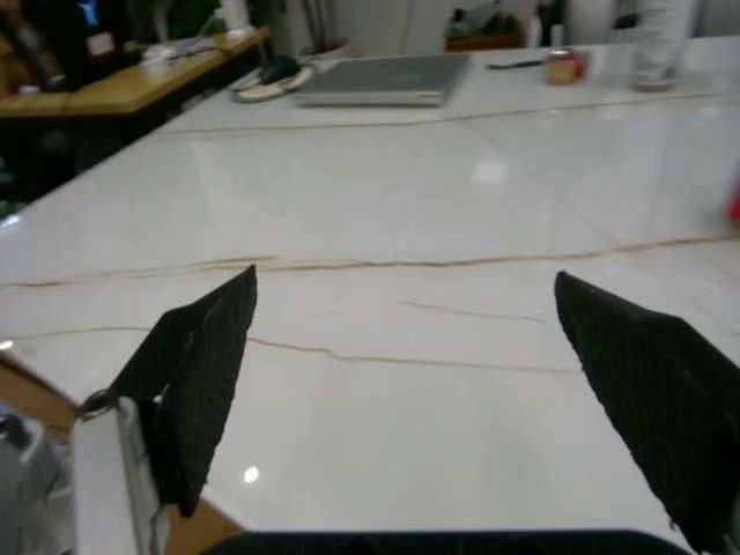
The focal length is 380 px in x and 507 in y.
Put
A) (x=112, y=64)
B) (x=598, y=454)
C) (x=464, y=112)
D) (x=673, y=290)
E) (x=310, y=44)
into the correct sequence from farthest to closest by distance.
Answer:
1. (x=310, y=44)
2. (x=112, y=64)
3. (x=464, y=112)
4. (x=673, y=290)
5. (x=598, y=454)

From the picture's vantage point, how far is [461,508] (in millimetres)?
209

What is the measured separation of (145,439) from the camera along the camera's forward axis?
73 millimetres

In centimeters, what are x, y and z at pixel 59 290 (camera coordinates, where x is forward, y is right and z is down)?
(44.5, -36.9, 1.2)

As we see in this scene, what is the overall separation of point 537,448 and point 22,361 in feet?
1.526

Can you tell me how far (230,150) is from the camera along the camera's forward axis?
2.127 feet

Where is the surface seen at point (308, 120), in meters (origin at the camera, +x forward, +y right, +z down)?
(0.673, -0.106, -0.212)

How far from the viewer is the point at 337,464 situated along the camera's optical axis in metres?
0.240

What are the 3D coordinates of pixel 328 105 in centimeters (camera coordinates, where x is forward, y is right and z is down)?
(70.8, -7.2, -24.4)

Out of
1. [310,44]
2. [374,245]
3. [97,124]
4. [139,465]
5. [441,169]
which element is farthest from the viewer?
[310,44]

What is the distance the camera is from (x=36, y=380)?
0.354 meters

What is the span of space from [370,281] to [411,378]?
10.0cm

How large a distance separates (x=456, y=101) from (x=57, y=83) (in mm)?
1772

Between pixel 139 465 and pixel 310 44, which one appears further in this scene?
pixel 310 44

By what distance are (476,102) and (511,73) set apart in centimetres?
11.2

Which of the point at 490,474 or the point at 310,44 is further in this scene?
the point at 310,44

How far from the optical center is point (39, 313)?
0.420 metres

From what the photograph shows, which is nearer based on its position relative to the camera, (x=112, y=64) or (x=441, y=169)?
(x=441, y=169)

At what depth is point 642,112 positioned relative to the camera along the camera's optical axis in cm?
47.0

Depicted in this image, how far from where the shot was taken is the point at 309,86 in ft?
2.473

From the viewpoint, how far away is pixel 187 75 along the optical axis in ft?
4.466

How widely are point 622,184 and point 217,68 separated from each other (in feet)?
4.938

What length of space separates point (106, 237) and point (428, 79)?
536mm
